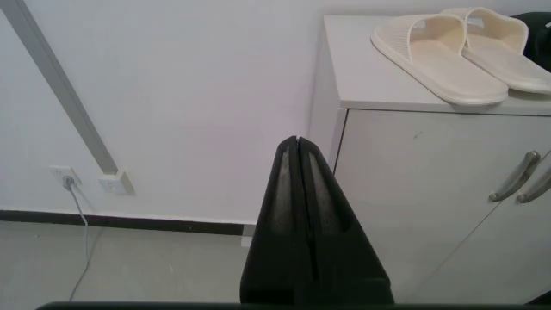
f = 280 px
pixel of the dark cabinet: no dark cabinet in view
